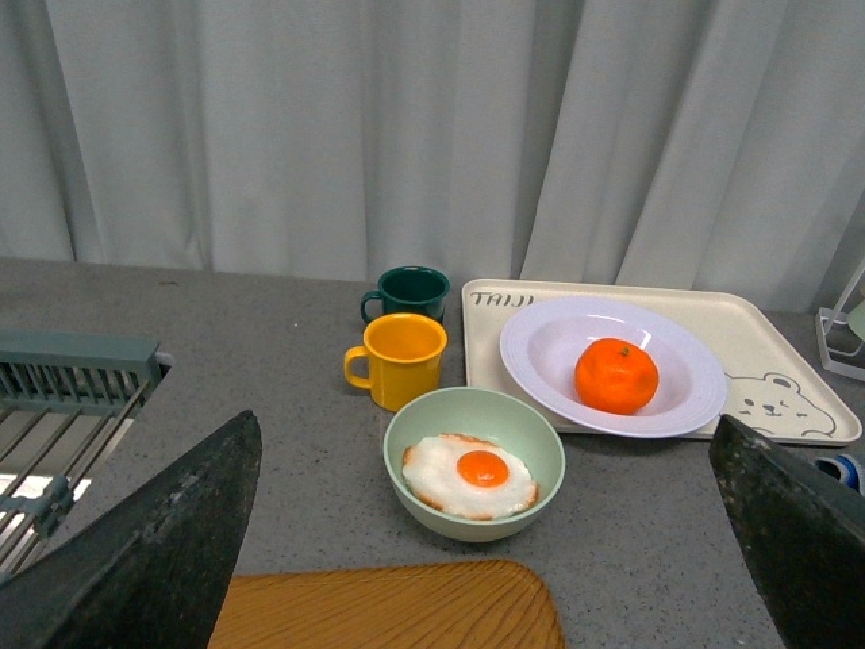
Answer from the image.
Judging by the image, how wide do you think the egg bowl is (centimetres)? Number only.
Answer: 13.2
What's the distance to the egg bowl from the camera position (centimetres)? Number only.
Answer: 42.7
